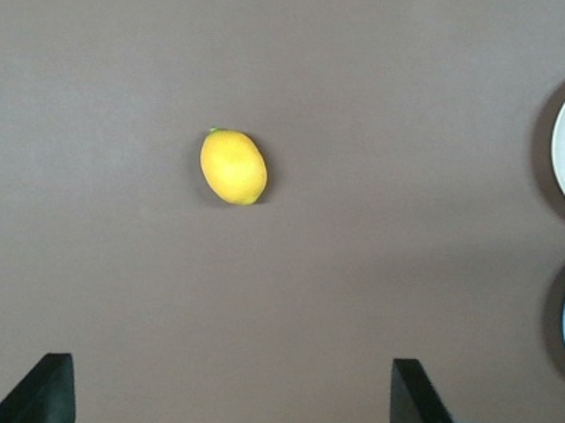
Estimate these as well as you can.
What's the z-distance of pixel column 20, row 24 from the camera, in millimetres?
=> 591 mm
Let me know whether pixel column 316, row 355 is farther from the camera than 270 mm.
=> yes
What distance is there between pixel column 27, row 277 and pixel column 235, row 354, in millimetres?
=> 258 mm
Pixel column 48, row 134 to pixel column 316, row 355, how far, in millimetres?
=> 404 mm
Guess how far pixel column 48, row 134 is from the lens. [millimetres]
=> 604 mm
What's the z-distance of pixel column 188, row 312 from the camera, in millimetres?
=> 633 mm
